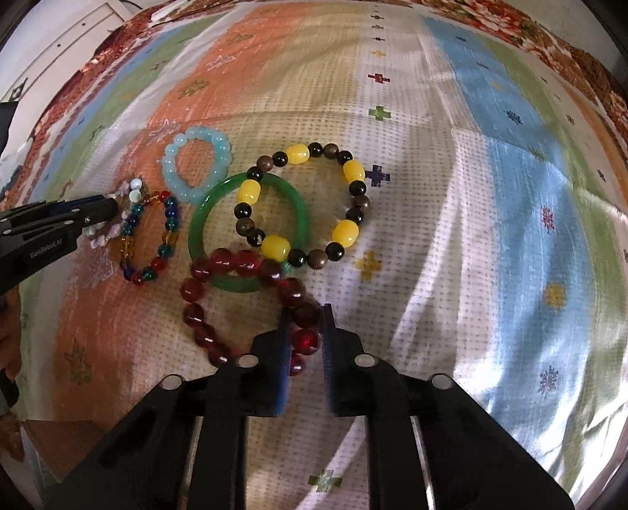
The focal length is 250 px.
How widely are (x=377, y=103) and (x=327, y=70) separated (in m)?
0.069

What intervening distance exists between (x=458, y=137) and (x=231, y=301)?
0.186 meters

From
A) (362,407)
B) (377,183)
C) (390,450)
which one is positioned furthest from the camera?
(377,183)

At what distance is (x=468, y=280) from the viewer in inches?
4.49

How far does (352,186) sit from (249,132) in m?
0.090

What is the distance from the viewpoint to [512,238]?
0.392ft

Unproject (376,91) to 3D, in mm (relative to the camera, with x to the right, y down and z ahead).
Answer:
(51, -133, 167)

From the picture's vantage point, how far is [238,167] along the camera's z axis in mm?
151

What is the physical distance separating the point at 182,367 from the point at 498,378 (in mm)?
175

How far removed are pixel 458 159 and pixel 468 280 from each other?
0.270ft

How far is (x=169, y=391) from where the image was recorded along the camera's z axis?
0.194 feet

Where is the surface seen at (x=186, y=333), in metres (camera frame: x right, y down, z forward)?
(-0.069, 0.043, 0.119)

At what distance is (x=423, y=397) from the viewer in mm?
66

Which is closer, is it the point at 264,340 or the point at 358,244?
the point at 264,340

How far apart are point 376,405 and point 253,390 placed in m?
0.037

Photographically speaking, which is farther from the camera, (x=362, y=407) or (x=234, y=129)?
(x=234, y=129)

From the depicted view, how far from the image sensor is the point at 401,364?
0.344 ft

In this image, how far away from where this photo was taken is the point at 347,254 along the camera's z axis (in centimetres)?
12.5

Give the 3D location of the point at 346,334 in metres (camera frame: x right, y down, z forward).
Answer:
(0.013, 0.032, 0.095)

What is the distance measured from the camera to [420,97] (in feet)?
0.535

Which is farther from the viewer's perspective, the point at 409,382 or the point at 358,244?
the point at 358,244

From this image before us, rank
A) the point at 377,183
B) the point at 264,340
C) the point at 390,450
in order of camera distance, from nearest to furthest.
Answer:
1. the point at 390,450
2. the point at 264,340
3. the point at 377,183

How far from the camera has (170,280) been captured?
13.0 cm
